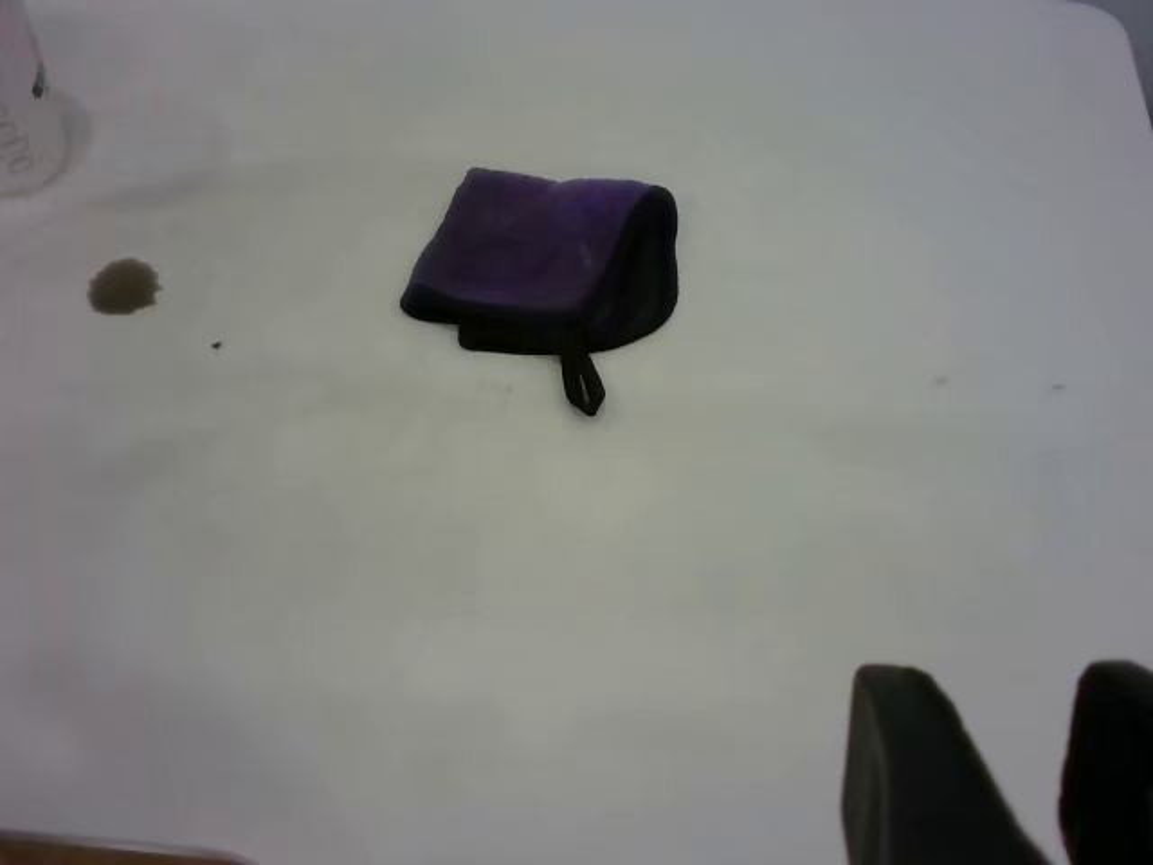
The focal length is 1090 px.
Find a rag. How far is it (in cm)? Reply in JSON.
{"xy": [541, 260], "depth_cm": 58.1}
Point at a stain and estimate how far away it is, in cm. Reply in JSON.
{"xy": [123, 285], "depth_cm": 58.4}
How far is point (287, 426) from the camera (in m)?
0.542
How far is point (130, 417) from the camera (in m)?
0.544
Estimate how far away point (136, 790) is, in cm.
45.5
